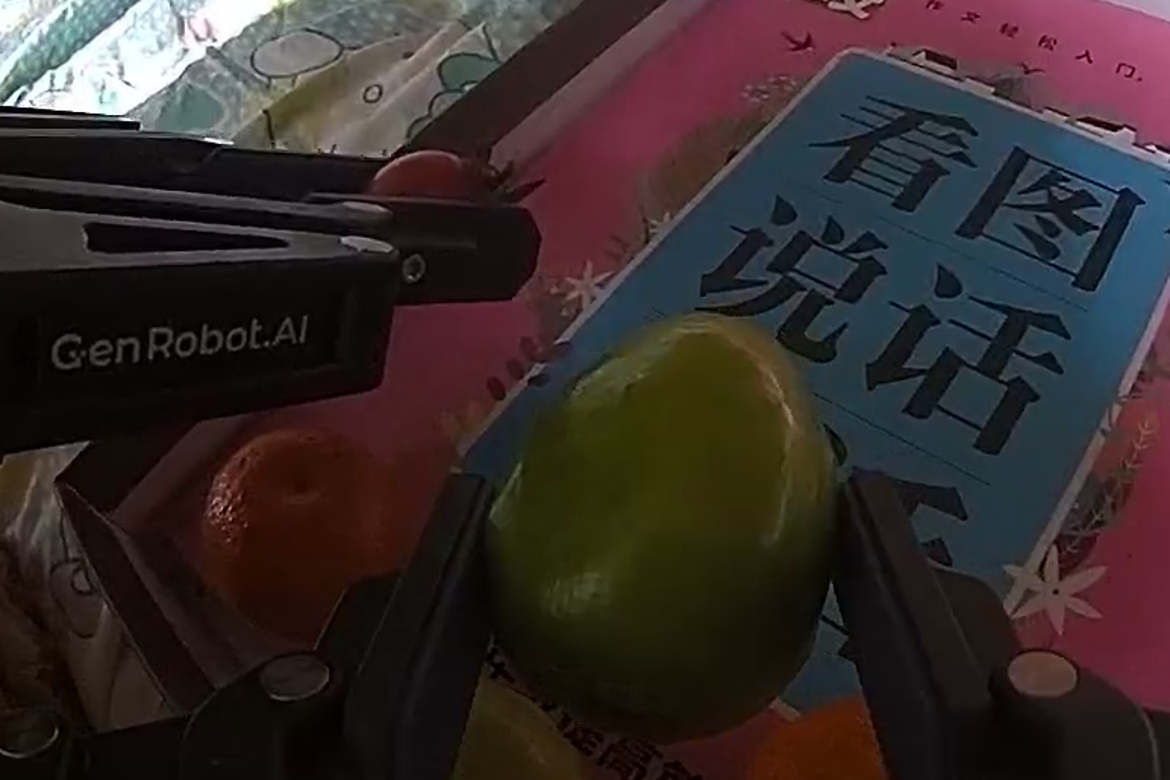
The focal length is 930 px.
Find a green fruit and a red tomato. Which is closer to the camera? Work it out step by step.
Green fruit: pixel (661, 526), depth ≈ 9.2 cm
Red tomato: pixel (434, 171), depth ≈ 18.1 cm
Depths: 9.2 < 18.1
Closer: green fruit
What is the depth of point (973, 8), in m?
0.267
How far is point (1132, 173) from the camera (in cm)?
21.5
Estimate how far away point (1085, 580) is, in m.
0.151
